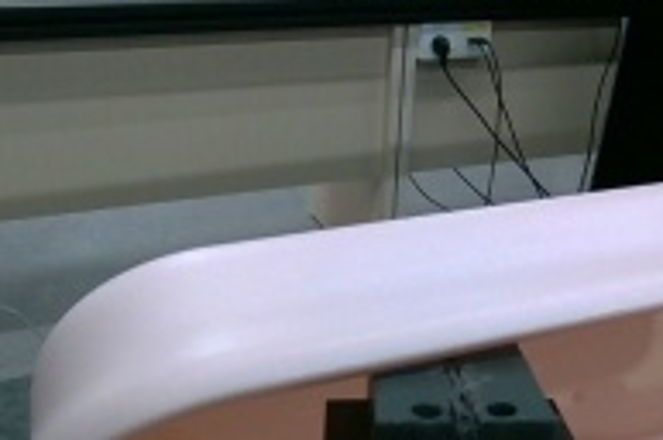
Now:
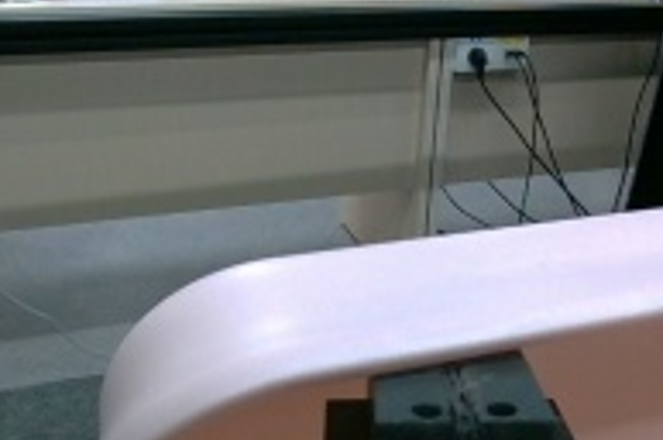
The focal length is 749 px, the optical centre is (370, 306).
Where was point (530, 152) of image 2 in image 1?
[495, 139]
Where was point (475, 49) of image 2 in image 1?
[438, 37]
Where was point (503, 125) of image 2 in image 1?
[468, 113]
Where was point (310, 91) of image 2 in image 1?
[275, 80]
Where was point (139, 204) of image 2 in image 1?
[104, 196]
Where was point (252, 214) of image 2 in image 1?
[221, 207]
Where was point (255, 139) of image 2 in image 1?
[221, 129]
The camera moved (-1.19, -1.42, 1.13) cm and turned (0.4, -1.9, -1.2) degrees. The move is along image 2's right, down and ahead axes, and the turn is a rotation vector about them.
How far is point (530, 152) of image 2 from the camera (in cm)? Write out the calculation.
Same point in image 1: (495, 139)
Lens distortion: small
Corrected for the turn = (495, 139) rotated by (-0.4, 1.9, 1.2) degrees = (524, 146)
Parallax in x = 524 − 530 = -6 px, too small to triangulate
Depth ≈ 172.2 cm
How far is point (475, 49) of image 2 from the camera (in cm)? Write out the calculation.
Same point in image 1: (438, 37)
Lens distortion: small
Corrected for the turn = (438, 37) rotated by (-0.4, 1.9, 1.2) degrees = (469, 44)
Parallax in x = 469 − 475 = -6 px, too small to triangulate
Depth ≈ 153.4 cm
